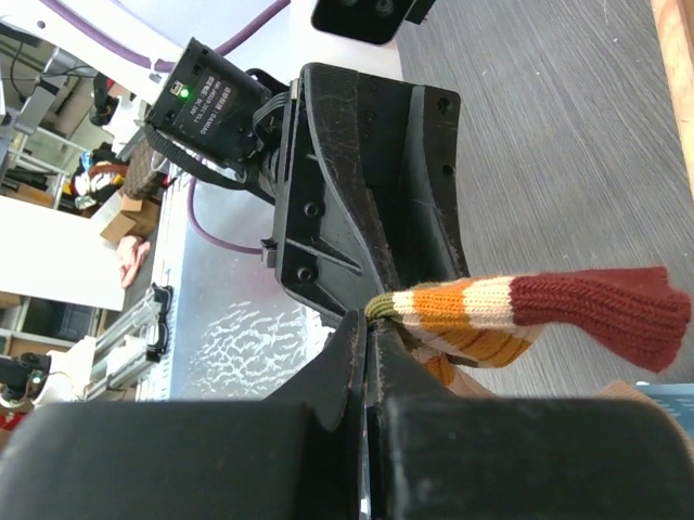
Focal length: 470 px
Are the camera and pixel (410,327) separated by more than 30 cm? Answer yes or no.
No
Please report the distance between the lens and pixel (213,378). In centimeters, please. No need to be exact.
69 cm
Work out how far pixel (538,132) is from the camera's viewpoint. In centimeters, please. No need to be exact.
44 cm
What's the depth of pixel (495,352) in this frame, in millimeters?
130 mm
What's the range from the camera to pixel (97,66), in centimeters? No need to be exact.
33 cm
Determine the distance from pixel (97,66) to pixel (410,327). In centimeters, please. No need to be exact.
31 cm
